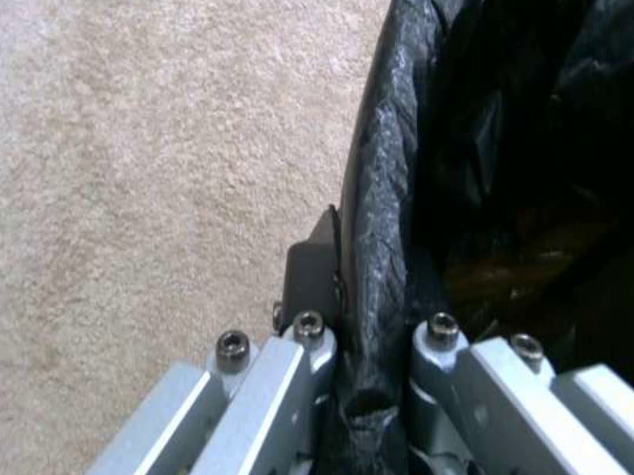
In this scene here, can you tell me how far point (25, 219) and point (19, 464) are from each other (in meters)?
0.155

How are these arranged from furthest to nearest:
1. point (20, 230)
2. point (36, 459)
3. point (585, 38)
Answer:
point (20, 230), point (36, 459), point (585, 38)

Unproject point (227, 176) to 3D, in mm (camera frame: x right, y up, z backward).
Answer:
(-88, 45, -378)

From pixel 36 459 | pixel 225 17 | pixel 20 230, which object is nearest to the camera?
pixel 36 459

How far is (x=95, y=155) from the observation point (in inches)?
14.41

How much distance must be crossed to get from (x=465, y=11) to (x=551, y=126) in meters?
0.087

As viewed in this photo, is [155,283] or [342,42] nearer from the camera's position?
[155,283]

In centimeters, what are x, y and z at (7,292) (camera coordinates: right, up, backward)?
(-26.3, -3.5, -32.3)

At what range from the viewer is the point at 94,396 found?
1.013 ft

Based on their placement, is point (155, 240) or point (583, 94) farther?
point (155, 240)

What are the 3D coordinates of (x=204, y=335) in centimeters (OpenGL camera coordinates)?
(-9.6, -6.3, -32.7)

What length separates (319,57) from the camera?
42.7 centimetres

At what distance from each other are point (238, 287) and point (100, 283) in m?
0.119

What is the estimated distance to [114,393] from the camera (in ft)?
1.018

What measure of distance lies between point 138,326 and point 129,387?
0.037 m

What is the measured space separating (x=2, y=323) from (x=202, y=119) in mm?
218

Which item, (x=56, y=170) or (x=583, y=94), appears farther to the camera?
(x=56, y=170)

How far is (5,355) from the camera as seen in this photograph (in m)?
0.310

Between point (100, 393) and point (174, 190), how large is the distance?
14.6 centimetres

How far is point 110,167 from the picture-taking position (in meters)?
0.364

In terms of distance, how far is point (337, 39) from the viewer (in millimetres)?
435

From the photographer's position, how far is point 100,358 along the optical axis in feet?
1.039

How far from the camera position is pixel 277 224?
1.206 ft
